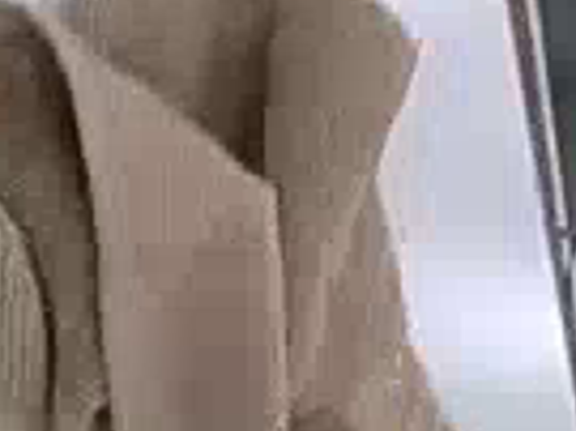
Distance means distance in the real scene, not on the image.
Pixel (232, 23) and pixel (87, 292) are 120 millimeters apart.
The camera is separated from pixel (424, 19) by 495 millimeters.
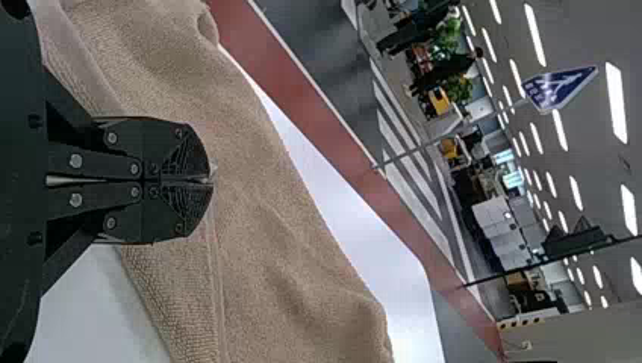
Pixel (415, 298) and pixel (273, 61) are 2242 millimeters apart.
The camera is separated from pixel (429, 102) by 8111 millimeters.
